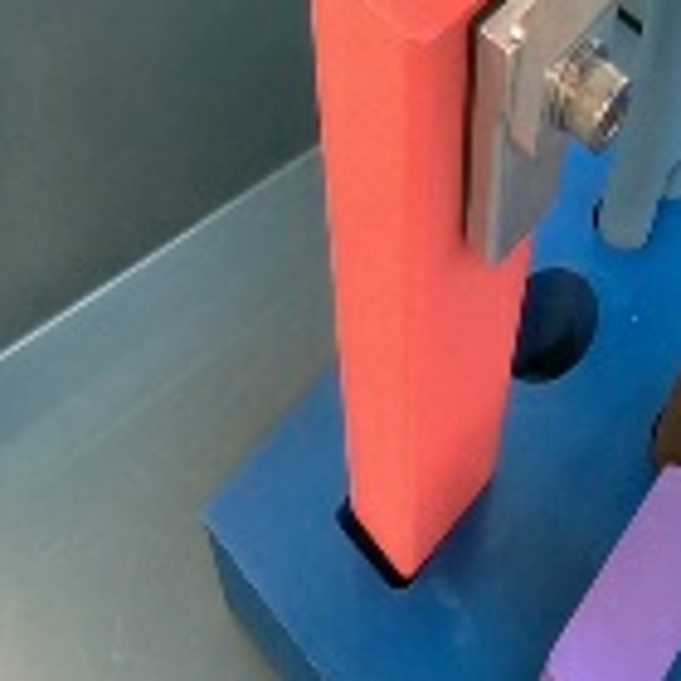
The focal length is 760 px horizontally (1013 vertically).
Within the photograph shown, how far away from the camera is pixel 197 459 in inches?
11.97

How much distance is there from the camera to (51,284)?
0.33 meters

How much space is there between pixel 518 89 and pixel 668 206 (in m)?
0.20

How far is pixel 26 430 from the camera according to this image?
0.31 metres

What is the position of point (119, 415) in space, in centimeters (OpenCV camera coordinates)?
(-8.8, 2.2, 31.5)

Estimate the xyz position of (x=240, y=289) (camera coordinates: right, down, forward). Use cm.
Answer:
(-4.4, -1.7, 34.3)

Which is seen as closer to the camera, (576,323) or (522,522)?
(522,522)

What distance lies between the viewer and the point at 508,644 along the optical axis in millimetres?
214

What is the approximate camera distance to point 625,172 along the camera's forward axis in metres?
0.26

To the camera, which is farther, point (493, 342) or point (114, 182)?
point (114, 182)

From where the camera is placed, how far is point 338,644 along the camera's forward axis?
21.7 cm

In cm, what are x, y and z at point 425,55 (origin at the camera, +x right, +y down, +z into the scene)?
(1.3, -3.2, 11.1)

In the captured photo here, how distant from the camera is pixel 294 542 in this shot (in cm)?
23.2

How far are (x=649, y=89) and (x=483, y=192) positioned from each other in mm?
139

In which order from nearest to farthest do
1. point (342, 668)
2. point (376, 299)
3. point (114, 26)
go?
point (376, 299) < point (342, 668) < point (114, 26)

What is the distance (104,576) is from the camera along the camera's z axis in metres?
0.28

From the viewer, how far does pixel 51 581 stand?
28.3 cm

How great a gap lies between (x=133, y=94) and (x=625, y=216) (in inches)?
7.97

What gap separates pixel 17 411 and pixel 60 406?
1.7 cm

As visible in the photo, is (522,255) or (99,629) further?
(99,629)

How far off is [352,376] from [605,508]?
3.90 inches

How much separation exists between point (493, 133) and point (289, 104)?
260mm

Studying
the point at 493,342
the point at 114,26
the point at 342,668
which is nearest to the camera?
the point at 493,342
